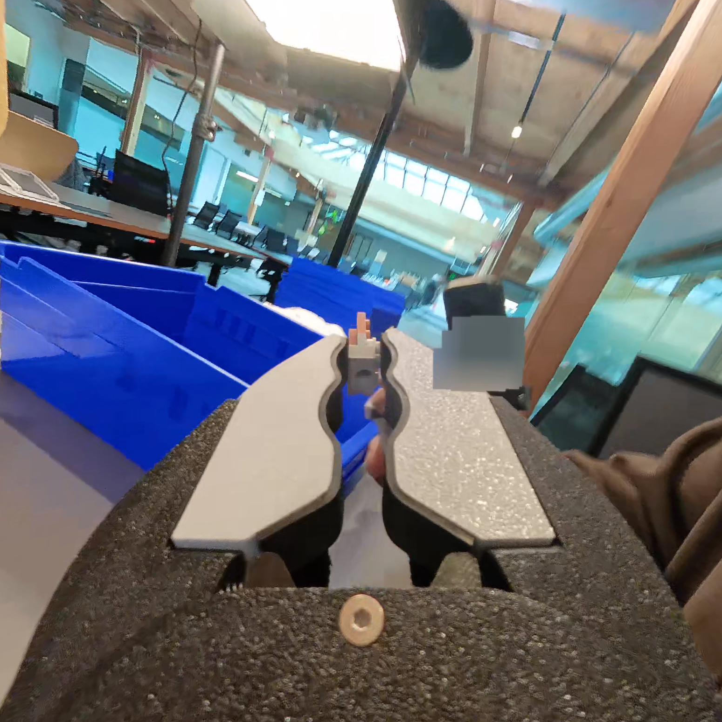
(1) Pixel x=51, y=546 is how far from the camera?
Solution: 0.19 m.
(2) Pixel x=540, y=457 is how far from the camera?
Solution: 0.08 m.
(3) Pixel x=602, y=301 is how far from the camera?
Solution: 4.51 m.
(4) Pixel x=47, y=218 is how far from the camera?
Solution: 1.64 m.
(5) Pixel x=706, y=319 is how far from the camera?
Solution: 2.84 m.
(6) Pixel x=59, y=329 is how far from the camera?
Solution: 0.27 m.
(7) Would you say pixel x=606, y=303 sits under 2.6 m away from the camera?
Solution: No.
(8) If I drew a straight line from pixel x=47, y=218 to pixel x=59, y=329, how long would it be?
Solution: 1.87 m.
